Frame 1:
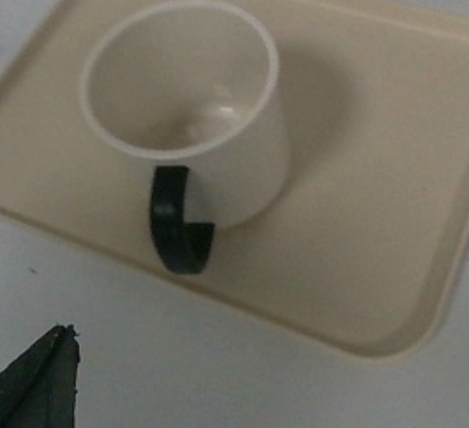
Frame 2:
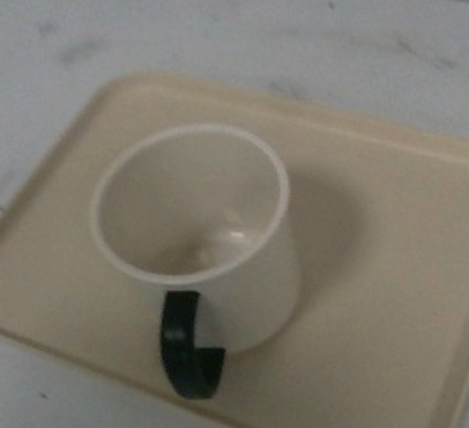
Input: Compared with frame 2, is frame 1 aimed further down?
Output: yes
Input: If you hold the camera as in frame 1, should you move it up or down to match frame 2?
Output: up
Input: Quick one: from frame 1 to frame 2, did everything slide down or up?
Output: down
